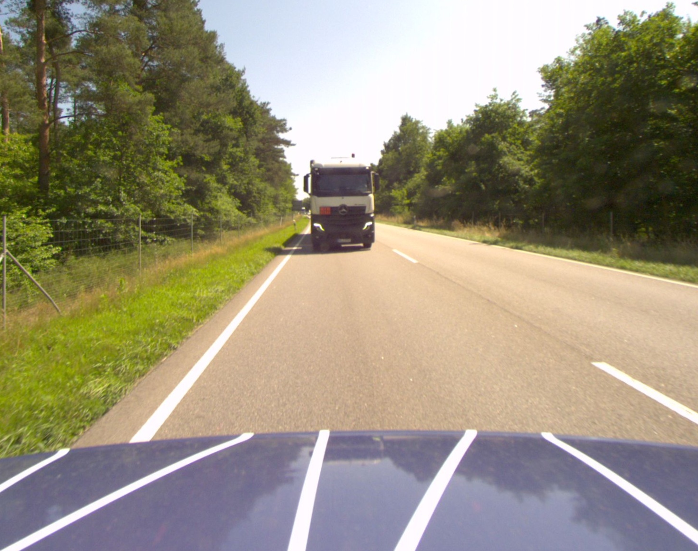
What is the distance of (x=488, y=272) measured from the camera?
36.2ft

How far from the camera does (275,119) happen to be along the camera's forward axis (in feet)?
226

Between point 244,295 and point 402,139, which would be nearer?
point 244,295

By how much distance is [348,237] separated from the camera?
17.9 metres

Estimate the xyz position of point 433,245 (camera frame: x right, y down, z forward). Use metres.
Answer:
(3.58, -1.35, 19.13)

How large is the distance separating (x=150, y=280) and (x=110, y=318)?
256 cm

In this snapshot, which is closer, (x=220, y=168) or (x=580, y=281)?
(x=580, y=281)

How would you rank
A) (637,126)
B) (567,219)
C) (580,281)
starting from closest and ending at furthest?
(580,281) < (637,126) < (567,219)

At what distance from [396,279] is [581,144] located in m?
14.8

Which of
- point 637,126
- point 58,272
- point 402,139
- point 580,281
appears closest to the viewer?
point 580,281

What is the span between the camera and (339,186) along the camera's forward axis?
19.5 metres

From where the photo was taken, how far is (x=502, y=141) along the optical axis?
107 feet

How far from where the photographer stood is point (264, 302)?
322 inches

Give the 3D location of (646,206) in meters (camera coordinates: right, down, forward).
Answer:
(13.63, -3.25, 20.62)

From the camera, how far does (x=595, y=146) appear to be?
18.2 meters

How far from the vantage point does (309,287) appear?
960 centimetres

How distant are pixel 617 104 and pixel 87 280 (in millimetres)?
20574

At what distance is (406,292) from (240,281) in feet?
12.6

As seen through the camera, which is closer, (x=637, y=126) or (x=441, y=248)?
(x=441, y=248)

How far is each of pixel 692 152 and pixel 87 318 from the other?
22952mm

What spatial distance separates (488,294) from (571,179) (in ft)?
45.7

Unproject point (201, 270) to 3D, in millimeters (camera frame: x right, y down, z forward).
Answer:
(-4366, -157, 12637)

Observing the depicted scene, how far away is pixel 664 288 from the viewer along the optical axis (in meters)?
8.79
